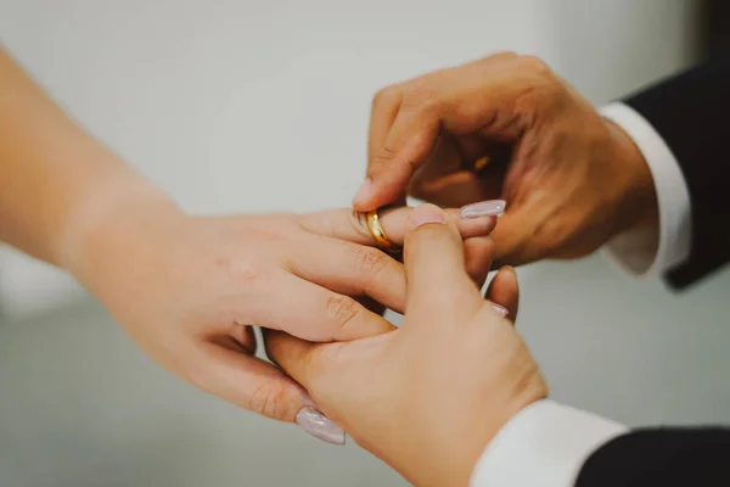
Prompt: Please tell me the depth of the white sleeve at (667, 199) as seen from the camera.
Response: Roughly 40.2 cm

